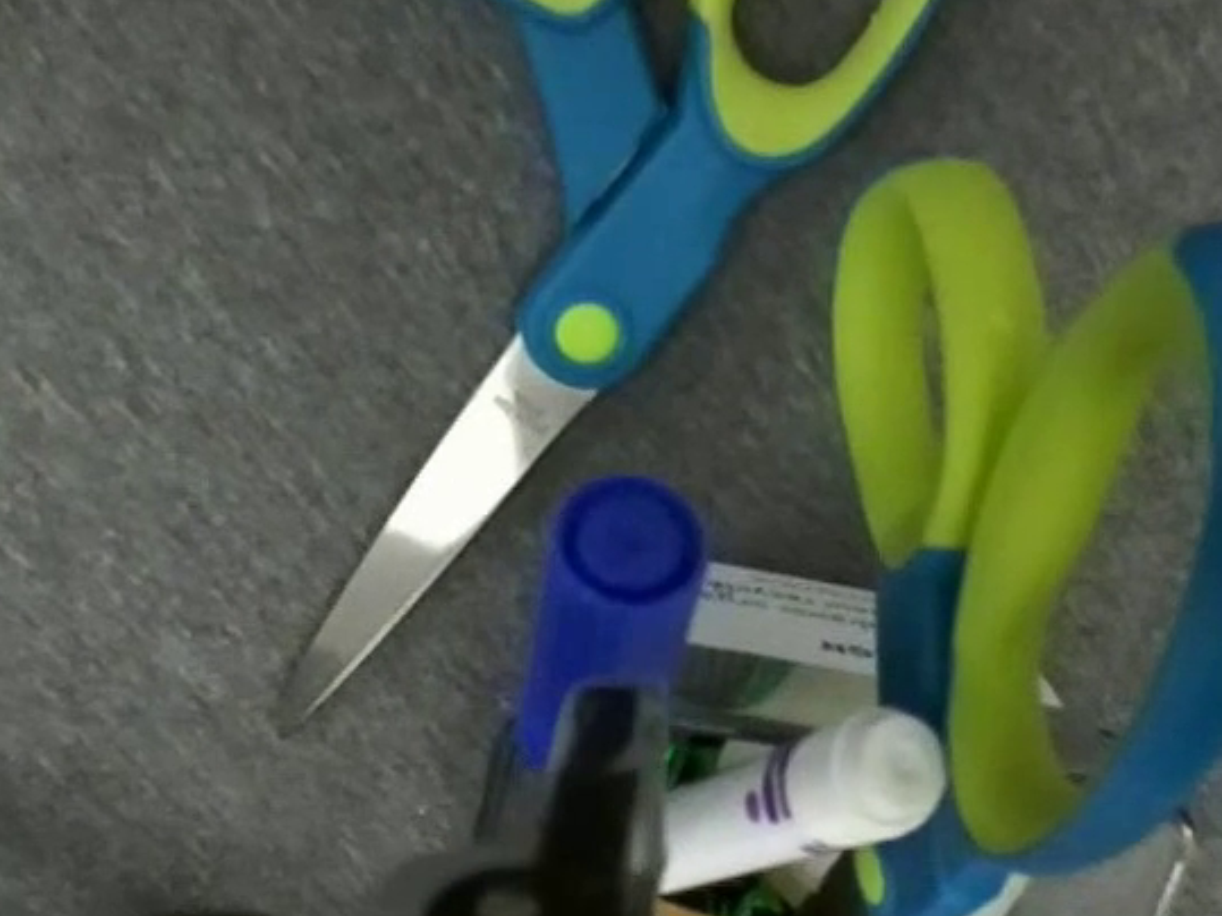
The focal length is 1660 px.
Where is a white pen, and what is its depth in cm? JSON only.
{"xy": [801, 810], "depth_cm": 20.3}
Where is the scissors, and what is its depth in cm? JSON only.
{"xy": [1007, 638], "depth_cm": 18.1}
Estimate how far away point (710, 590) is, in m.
0.276
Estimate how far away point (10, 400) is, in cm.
27.0
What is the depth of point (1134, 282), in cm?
14.6
